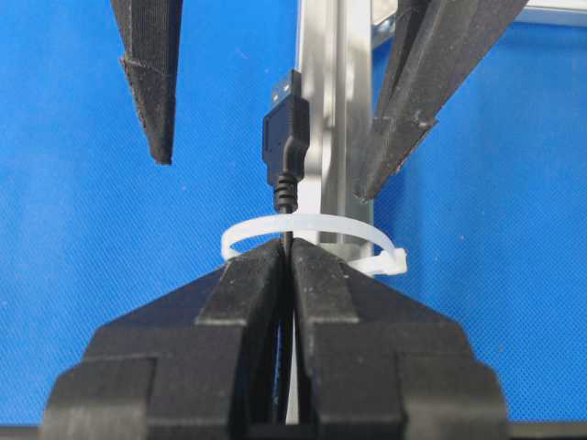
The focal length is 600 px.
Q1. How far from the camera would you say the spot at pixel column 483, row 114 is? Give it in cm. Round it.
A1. approx. 27 centimetres

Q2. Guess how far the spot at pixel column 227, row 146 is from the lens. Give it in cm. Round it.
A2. approx. 25 centimetres

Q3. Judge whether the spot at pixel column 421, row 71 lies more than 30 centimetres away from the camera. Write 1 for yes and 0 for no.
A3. 0

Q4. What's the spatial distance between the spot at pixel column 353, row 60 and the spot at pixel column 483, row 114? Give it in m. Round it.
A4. approx. 0.07 metres

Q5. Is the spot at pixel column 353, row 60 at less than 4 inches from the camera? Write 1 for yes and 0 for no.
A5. 0

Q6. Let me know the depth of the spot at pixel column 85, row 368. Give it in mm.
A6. approx. 71 millimetres

